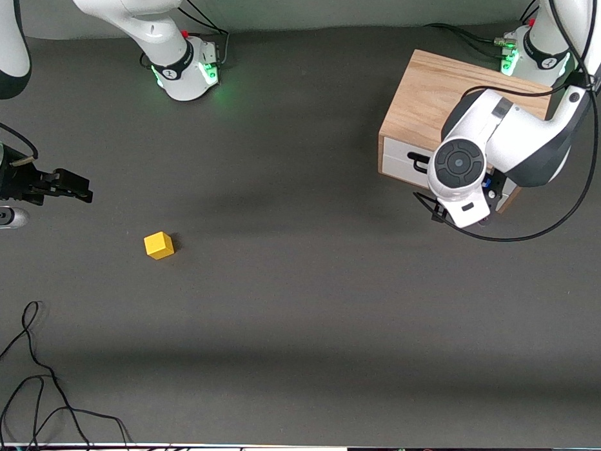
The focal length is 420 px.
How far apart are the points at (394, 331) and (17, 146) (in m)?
1.211
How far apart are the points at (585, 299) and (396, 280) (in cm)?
45.4
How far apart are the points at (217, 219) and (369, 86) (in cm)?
58.4
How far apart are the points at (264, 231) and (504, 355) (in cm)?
66.5
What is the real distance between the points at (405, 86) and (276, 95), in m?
0.440
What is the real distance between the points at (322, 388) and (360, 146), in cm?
64.0
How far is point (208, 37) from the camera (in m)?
1.342
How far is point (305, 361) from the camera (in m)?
0.995
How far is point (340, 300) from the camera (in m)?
1.041
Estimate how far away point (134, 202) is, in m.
1.154
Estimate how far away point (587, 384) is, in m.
0.948
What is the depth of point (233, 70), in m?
1.296
